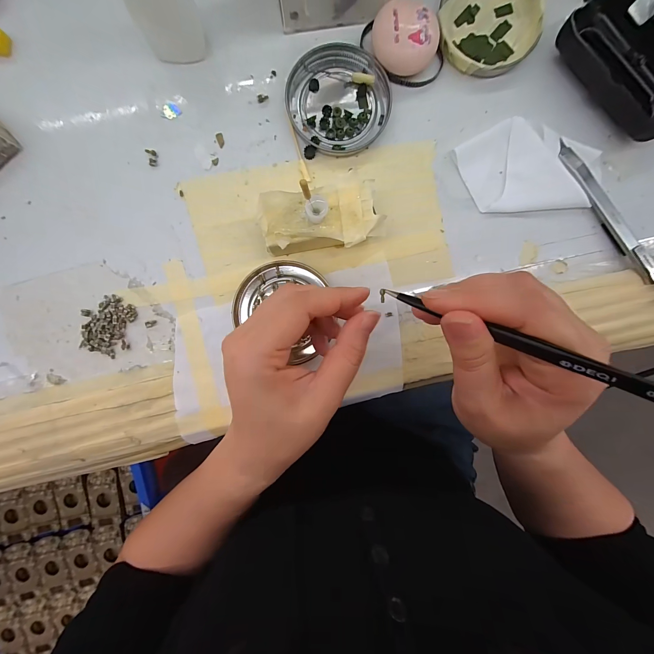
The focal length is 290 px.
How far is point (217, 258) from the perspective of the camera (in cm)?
23.3

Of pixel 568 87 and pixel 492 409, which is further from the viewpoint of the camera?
pixel 568 87

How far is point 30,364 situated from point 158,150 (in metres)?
0.20

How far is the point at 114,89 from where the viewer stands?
8.88 inches

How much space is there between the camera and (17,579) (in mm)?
505

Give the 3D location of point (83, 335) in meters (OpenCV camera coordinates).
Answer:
(-0.191, 0.007, 0.229)

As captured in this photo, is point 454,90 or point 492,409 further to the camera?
point 454,90

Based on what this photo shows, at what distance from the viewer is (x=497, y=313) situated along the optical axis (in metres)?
0.12

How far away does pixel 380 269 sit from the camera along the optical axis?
235 millimetres

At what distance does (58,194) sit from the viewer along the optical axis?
0.23 meters

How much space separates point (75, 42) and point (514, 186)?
1.173ft

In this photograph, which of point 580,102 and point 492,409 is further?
point 580,102

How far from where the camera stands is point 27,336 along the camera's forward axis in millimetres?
232

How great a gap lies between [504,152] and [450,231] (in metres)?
0.07

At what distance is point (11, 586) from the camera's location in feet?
1.66

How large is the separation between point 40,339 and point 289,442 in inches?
8.86

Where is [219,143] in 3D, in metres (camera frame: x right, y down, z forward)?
(-0.085, -0.145, 0.231)

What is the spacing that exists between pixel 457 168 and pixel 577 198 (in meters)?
0.10

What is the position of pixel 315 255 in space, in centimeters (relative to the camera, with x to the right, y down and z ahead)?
(-0.9, -5.8, 23.7)

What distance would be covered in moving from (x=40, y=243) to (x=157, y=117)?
5.28 inches

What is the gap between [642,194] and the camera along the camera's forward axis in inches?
9.41
